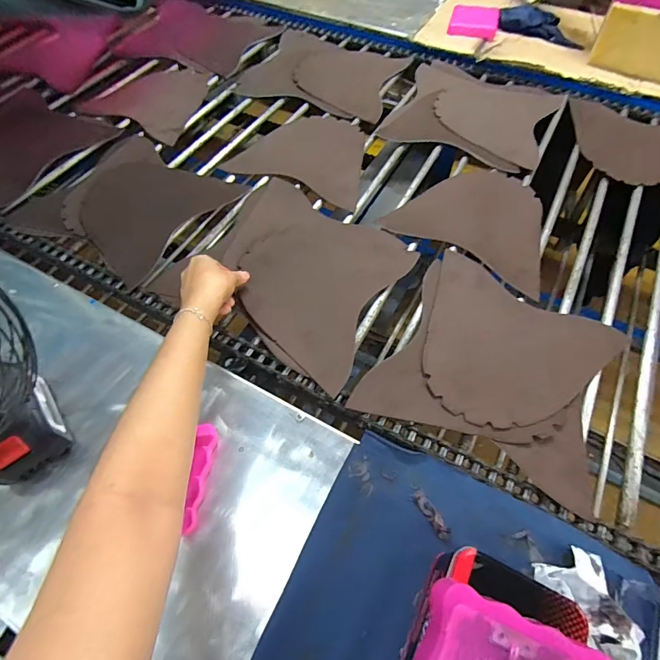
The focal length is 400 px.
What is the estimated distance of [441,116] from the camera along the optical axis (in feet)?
2.536

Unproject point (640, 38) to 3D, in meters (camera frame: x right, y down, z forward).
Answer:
(0.581, -0.545, 0.747)

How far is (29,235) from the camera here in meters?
0.631

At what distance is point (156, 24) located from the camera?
0.971 metres

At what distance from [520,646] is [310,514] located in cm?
21.1

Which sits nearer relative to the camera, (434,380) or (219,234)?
(434,380)

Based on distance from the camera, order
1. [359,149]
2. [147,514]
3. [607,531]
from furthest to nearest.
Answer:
1. [359,149]
2. [607,531]
3. [147,514]

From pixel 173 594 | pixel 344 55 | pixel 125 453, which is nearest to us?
pixel 125 453

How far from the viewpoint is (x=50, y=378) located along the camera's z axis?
0.466m

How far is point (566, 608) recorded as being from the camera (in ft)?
0.937

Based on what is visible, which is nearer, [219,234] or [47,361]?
[47,361]

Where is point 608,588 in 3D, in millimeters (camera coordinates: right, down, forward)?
(255, 237, 366)

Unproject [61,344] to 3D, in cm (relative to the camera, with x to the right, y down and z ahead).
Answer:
(-33.4, 1.8, 49.8)

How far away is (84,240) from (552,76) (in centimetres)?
95.0

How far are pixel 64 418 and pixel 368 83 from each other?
0.834 m

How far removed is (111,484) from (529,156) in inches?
31.11

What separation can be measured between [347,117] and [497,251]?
41.0 centimetres

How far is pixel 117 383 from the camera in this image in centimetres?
46.7

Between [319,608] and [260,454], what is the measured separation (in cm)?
15.5

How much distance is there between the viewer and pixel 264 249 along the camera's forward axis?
1.982 ft

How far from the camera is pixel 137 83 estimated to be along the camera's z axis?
868 mm

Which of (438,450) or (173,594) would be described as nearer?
(173,594)

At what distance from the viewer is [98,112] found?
80.5 centimetres
